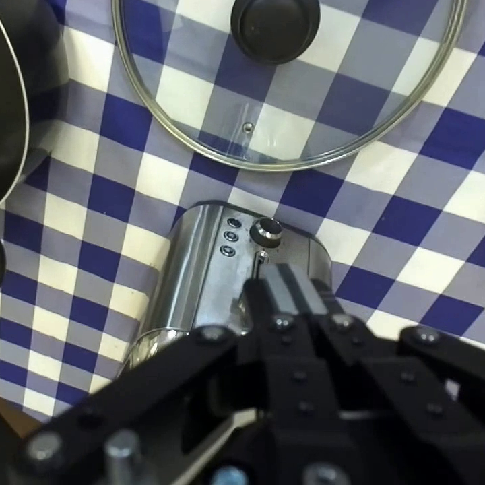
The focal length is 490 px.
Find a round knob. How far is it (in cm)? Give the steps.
Location: (274, 24)
Opposite edges: (232, 32), (316, 32)
Span in the image = 316 − 232 = 84 px
True span ≈ 5.7 cm
Distance from the camera = focal length × true span / span in the image = 490 × 5.7 / 84 = 33.2 cm
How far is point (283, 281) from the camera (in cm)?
15.6
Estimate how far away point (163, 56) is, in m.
0.408
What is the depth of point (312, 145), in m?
0.421
